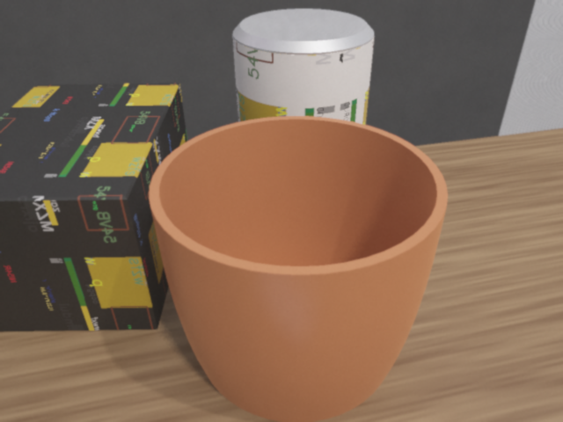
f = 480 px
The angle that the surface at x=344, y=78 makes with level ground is 90 deg.
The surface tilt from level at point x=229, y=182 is 88 deg.
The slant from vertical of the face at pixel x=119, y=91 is 90 deg.
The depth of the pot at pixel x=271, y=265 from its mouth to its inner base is 82 mm.
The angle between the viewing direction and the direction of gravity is 55 deg.
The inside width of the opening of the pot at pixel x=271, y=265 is 98 mm.
